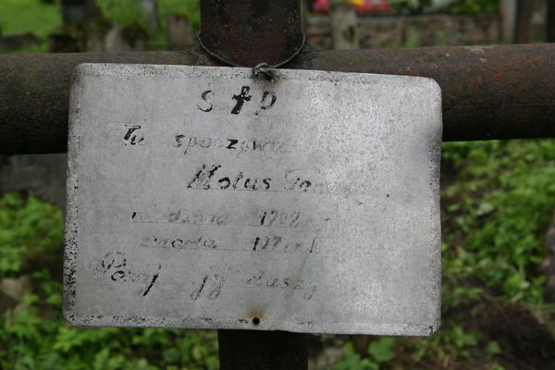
<question>The weathered metal plaque near (253, 200) — how long is it?
(A) 46.7 centimeters
(B) 26.4 centimeters
(C) 82.6 centimeters
(D) 146.1 centimeters</question>
<answer>B</answer>
<question>How far would I have to move to get from the wire loop near (259, 67) to the weathered metal plaque near (253, 200) in a straight line?
(A) 19.3 centimeters
(B) 2.3 centimeters
(C) 4.7 centimeters
(D) 9.5 centimeters</question>
<answer>D</answer>
